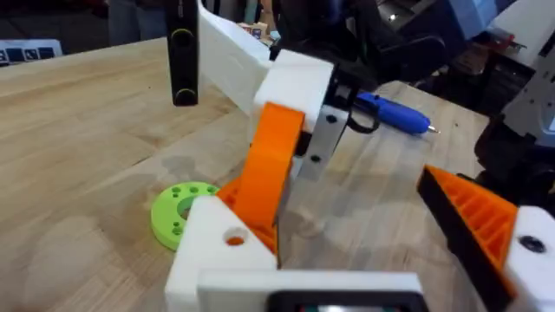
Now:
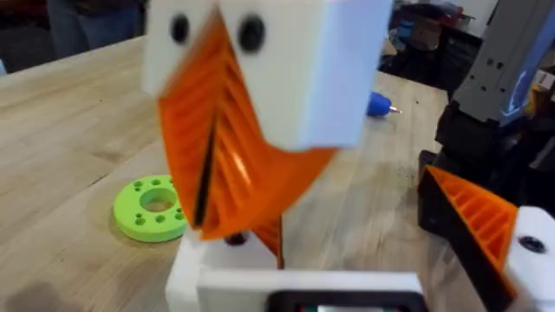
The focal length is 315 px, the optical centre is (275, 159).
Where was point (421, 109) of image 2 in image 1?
[460, 132]
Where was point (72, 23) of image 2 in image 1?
[127, 14]
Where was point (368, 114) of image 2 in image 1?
[405, 130]
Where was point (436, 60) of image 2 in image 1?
[480, 86]
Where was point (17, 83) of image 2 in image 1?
[76, 64]
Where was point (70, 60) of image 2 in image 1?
[125, 47]
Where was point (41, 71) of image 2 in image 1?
[98, 55]
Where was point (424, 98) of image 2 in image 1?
[464, 121]
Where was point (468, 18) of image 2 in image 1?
[519, 46]
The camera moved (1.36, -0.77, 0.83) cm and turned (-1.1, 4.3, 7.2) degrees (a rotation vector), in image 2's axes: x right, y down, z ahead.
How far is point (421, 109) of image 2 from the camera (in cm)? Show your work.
In image 1: (460, 132)
Lens distortion: small
Corrected for the turn = (460, 132) rotated by (1.1, -4.3, -7.2) degrees = (425, 106)
Disparity in x = 425 - 421 = 4 px, too small to triangulate
Depth: about 74.5 cm
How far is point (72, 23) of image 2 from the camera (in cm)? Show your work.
In image 1: (127, 14)
Lens distortion: small
Corrected for the turn = (127, 14) rotated by (1.1, -4.3, -7.2) degrees = (77, 23)
Disparity in x = 77 - 72 = 5 px, too small to triangulate
Depth: about 115.8 cm
